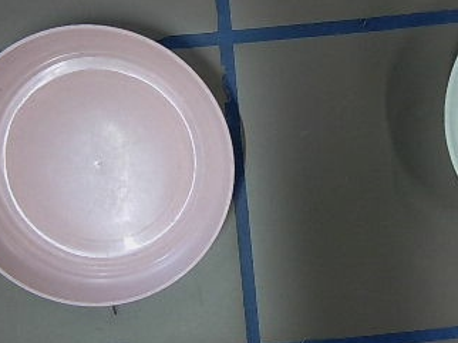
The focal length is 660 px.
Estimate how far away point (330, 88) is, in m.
0.486
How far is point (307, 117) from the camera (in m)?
0.489
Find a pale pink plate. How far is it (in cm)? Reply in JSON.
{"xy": [93, 148], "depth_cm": 48.8}
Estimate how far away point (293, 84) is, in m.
0.486
